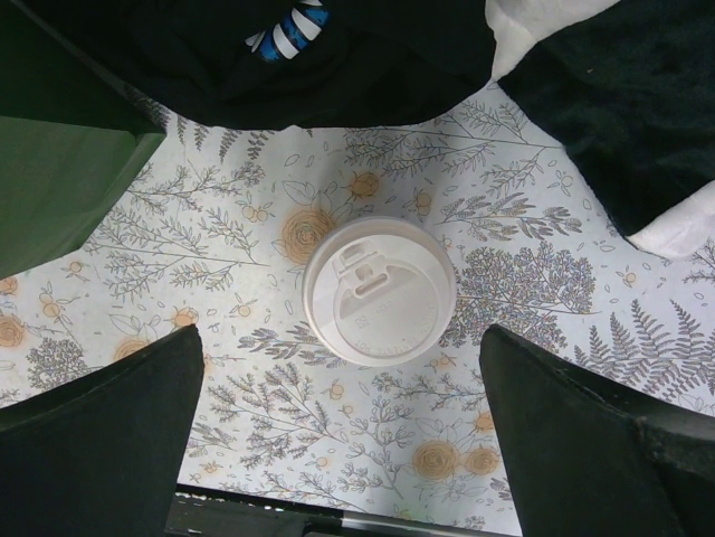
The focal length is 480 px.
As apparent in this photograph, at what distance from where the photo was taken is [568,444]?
0.300 ft

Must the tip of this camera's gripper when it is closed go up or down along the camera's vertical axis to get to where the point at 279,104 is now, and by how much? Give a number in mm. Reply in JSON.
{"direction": "up", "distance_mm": 114}

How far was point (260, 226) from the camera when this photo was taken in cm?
35.9

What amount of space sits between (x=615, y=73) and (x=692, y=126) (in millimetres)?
55

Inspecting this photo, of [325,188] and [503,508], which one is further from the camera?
[503,508]

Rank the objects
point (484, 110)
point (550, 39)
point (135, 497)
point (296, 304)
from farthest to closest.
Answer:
1. point (296, 304)
2. point (484, 110)
3. point (550, 39)
4. point (135, 497)

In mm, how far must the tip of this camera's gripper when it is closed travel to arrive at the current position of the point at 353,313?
124

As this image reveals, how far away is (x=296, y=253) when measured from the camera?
0.366 metres

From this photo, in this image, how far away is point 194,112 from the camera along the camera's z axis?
29.5 centimetres

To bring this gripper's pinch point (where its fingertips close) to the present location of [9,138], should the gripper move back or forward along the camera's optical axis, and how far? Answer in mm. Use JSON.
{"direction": "forward", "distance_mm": 28}

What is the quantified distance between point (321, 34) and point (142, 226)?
200mm

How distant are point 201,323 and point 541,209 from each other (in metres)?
0.274

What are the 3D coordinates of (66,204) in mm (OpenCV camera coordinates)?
(-164, -36, 266)

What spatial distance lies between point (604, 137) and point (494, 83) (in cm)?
8.2

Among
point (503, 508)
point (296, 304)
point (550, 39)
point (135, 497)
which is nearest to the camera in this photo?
point (135, 497)

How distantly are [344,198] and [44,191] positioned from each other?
0.629 ft

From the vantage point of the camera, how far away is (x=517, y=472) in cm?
11.9

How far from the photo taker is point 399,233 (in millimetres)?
261

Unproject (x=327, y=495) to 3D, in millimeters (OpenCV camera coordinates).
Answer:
(-26, 198, 419)

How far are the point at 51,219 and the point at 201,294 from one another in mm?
128

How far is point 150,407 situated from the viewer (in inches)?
4.19

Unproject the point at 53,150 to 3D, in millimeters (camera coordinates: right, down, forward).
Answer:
(-137, -53, 212)

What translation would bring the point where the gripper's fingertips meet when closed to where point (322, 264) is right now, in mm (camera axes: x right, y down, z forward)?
(-14, -22, 117)

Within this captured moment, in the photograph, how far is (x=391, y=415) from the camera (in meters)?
0.402

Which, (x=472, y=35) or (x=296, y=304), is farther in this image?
(x=296, y=304)

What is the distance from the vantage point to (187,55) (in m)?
0.265

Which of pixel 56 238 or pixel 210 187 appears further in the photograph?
pixel 210 187
